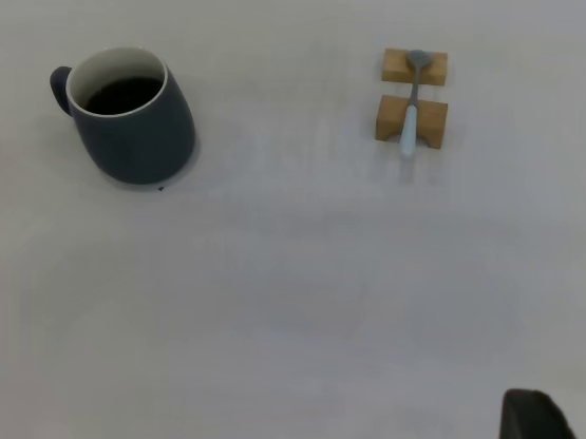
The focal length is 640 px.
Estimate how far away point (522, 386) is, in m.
0.472
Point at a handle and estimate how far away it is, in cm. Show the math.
Pixel: (57, 79)
Opposite edges: (59, 105), (60, 66)
Size in the image = √((60 − 59)² + (105 − 66)²) = 39 px
Physical size ≈ 3.2 cm
Distance from the camera = focal length × physical size / size in the image = 640 × 3.2 / 39 = 52.5 cm
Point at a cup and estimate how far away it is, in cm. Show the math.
Pixel: (142, 145)
Opposite edges: (82, 139), (178, 87)
Size in the image = √((178 − 82)² + (139 − 87)²) = 109 px
Physical size ≈ 8.6 cm
Distance from the camera = focal length × physical size / size in the image = 640 × 8.6 / 109 = 50.5 cm
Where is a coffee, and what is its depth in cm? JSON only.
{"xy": [125, 95], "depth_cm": 54.4}
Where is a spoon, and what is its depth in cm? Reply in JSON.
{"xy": [418, 58], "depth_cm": 60.5}
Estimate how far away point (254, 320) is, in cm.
49.5
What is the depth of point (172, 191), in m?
0.550
